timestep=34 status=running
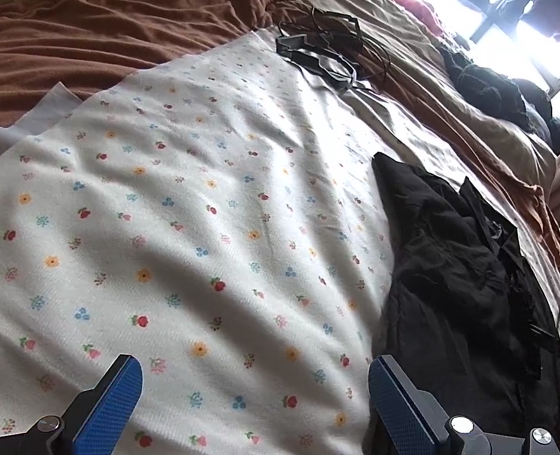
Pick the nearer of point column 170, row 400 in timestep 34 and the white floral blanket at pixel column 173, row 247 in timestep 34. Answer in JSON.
{"answer": "point column 170, row 400 in timestep 34"}
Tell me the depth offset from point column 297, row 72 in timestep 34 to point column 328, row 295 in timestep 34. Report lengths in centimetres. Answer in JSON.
{"answer_cm": -23}
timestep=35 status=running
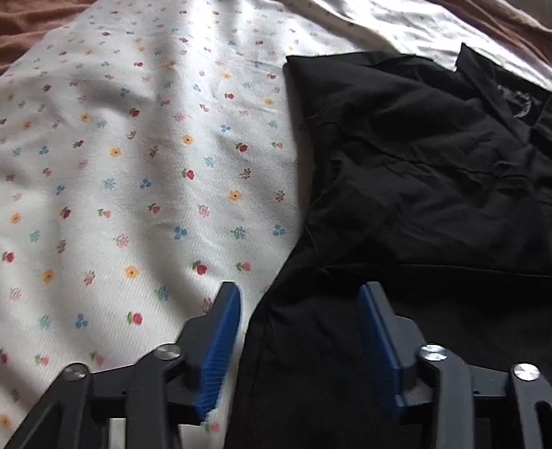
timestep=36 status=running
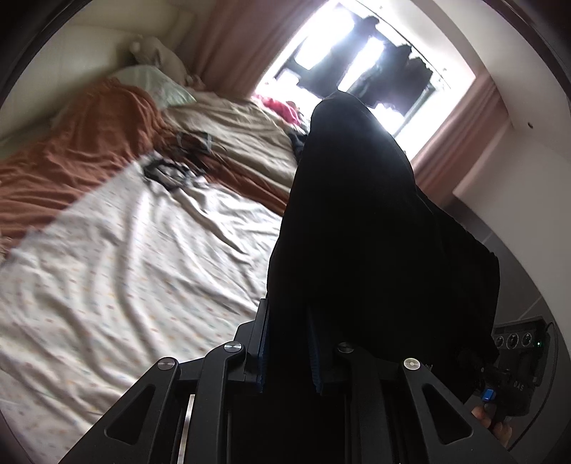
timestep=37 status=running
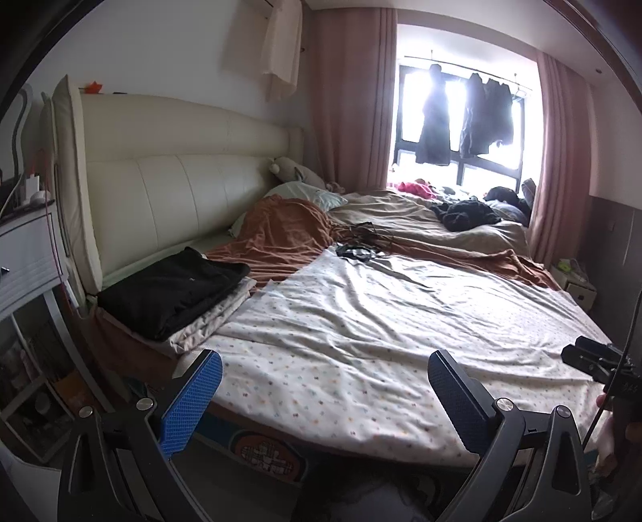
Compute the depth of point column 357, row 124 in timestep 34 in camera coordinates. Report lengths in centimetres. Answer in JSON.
{"answer_cm": 46}
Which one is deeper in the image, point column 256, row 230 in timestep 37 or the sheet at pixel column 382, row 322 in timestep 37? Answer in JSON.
{"answer": "point column 256, row 230 in timestep 37"}
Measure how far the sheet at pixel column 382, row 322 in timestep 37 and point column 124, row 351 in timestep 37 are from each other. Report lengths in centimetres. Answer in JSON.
{"answer_cm": 60}
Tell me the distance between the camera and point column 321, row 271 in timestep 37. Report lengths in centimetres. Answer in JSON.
{"answer_cm": 82}
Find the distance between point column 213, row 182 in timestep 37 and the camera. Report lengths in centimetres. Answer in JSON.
{"answer_cm": 103}
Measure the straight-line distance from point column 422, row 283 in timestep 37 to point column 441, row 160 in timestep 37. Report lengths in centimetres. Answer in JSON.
{"answer_cm": 178}
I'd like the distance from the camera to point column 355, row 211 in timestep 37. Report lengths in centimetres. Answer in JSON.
{"answer_cm": 148}
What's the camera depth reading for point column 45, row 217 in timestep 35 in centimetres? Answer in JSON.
{"answer_cm": 16}
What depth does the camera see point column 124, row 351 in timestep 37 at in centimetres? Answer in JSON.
{"answer_cm": 40}
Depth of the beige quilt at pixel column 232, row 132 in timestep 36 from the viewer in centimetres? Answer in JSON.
{"answer_cm": 100}
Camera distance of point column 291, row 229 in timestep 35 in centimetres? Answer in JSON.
{"answer_cm": 19}
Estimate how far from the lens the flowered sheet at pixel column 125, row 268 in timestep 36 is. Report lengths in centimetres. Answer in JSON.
{"answer_cm": 32}
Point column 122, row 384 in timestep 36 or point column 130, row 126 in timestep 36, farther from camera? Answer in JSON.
{"answer": "point column 130, row 126 in timestep 36"}
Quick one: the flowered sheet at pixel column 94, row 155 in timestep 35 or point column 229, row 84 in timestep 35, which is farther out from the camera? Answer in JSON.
{"answer": "point column 229, row 84 in timestep 35"}
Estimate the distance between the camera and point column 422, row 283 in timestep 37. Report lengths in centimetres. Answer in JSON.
{"answer_cm": 79}
